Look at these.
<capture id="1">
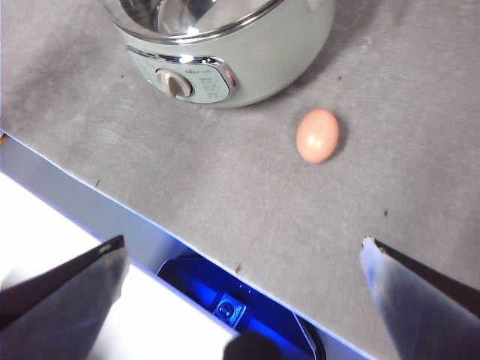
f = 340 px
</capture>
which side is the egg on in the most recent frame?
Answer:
right
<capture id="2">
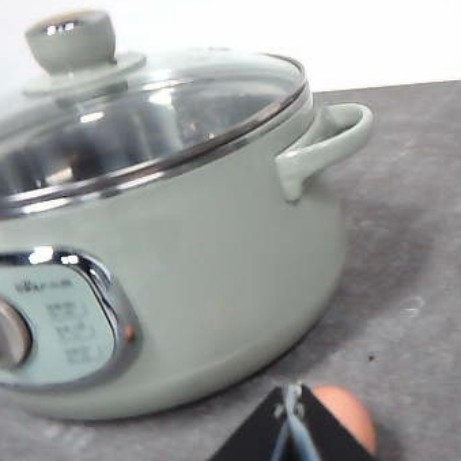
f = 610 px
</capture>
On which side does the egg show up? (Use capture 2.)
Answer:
right
